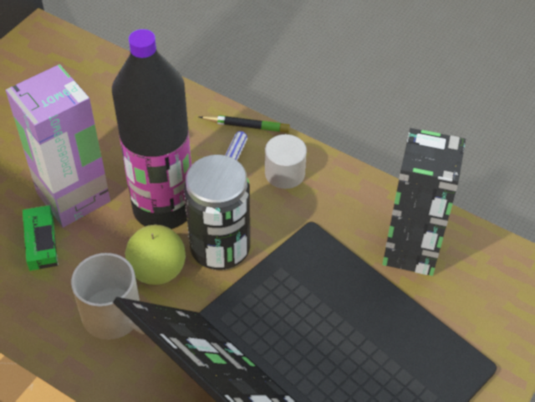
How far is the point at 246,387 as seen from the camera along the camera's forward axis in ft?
3.31

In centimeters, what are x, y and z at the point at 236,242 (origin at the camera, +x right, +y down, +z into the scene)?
(-4.0, 5.3, 118.0)

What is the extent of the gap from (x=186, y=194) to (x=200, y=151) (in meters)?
0.23

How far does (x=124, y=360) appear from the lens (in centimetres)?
114.2

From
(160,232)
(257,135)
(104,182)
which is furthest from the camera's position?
(257,135)

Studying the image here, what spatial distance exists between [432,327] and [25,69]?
0.76 m

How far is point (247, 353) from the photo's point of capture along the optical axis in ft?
3.73

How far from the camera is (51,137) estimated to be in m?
1.13

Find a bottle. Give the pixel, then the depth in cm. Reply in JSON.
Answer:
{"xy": [153, 132], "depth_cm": 110.7}

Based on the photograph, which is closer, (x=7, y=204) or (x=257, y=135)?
(x=7, y=204)

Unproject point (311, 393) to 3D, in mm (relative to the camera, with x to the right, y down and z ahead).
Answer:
(53, 230, 1104)

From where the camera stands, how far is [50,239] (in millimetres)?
1225

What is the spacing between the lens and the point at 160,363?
44.88 inches

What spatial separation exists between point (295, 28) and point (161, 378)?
1.93 m

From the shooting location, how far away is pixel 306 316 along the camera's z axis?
3.834ft

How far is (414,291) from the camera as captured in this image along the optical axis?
120.8cm

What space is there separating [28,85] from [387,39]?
1.88 meters

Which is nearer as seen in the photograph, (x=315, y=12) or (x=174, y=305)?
(x=174, y=305)
